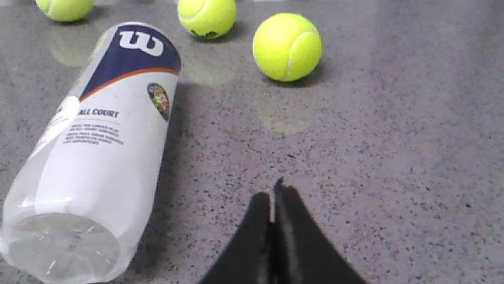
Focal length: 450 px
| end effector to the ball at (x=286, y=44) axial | 0.306 meters |
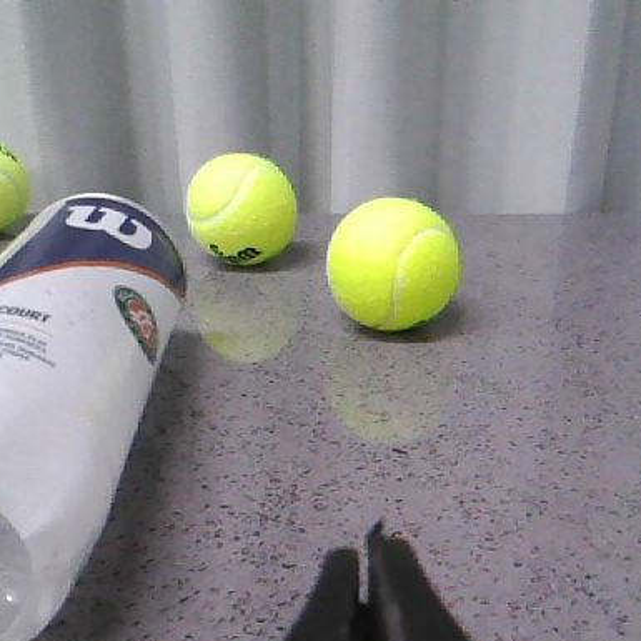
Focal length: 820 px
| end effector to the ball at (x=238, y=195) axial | 0.395 meters |
